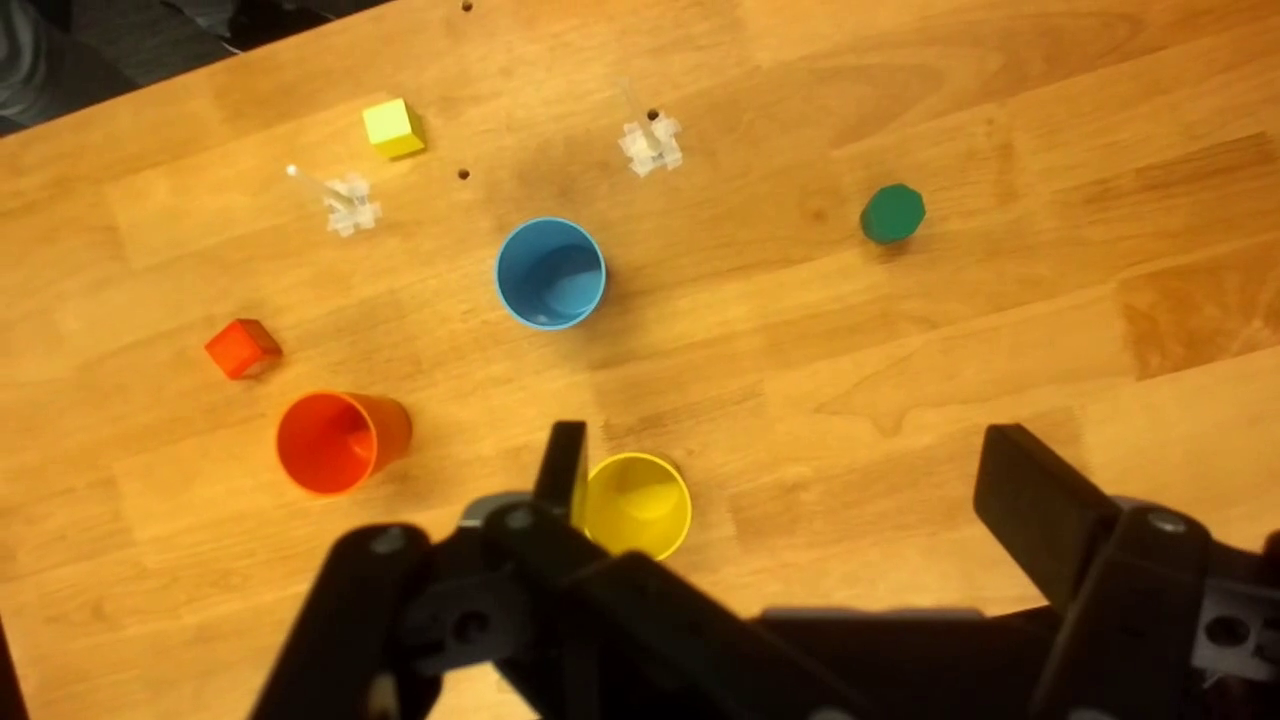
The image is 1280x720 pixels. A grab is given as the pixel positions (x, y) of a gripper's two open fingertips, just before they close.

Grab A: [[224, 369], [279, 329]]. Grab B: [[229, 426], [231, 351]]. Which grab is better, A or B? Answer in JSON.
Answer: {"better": "A", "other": "finger_hits_object"}

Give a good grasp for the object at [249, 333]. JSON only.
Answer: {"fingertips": [[245, 311], [257, 386]]}

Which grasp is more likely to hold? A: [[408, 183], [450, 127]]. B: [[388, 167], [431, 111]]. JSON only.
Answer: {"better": "B", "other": "slips"}

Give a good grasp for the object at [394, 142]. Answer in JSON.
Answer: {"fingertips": [[391, 90], [411, 175]]}

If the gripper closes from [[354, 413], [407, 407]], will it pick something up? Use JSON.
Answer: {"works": true}

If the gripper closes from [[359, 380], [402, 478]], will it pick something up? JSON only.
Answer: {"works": false, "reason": "blocked"}

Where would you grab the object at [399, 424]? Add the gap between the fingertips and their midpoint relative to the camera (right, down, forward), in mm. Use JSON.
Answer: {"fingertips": [[360, 432], [420, 422]], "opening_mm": 48, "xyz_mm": [-189, 48, 553]}

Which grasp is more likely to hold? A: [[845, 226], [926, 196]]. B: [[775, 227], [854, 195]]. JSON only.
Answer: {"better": "A", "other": "finger_hits_object"}

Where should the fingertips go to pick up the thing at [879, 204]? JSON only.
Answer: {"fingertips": [[865, 184], [909, 249]]}

